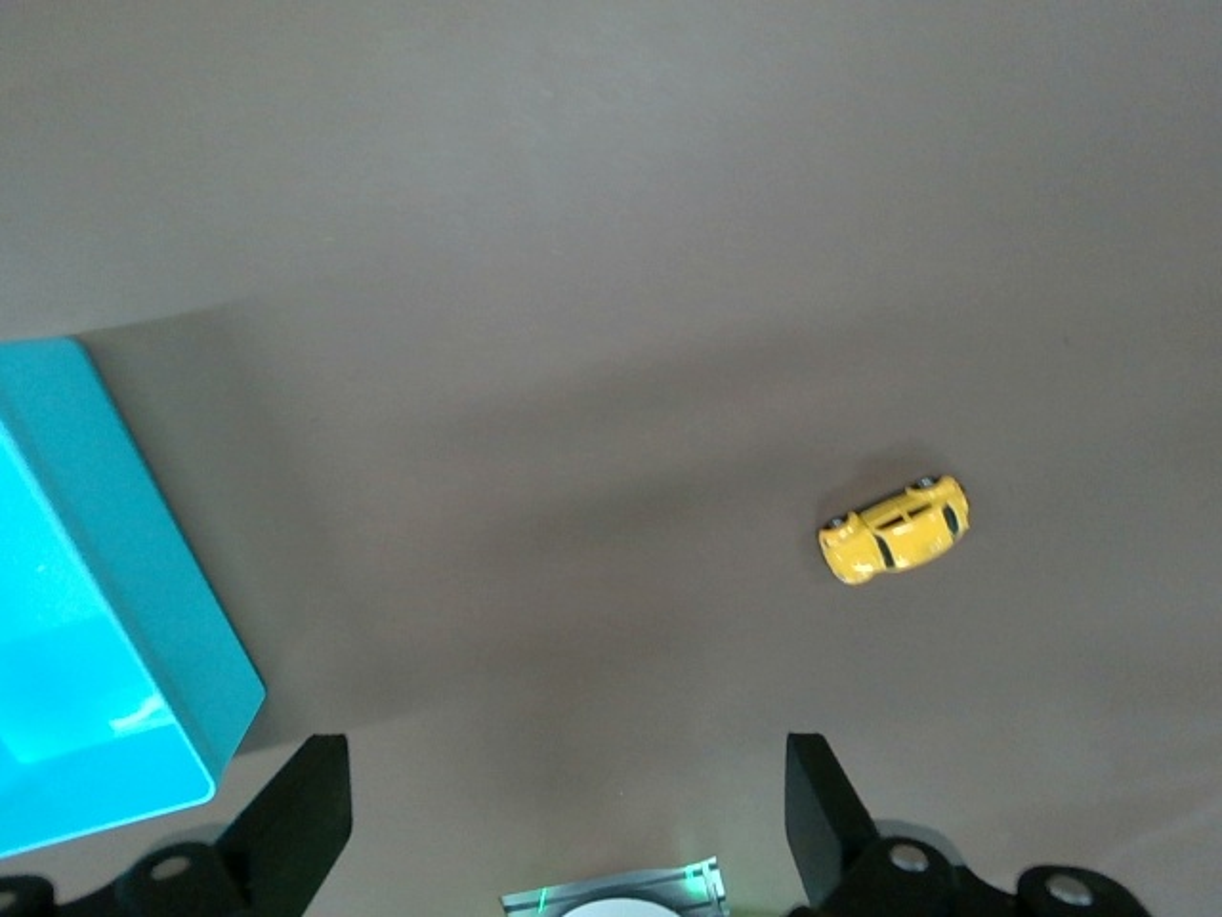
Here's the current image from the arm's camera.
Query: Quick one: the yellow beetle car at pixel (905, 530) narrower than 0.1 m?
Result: yes
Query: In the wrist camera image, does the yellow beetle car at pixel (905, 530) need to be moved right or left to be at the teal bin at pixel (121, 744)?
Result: left
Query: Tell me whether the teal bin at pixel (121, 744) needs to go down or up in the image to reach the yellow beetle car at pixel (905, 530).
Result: up
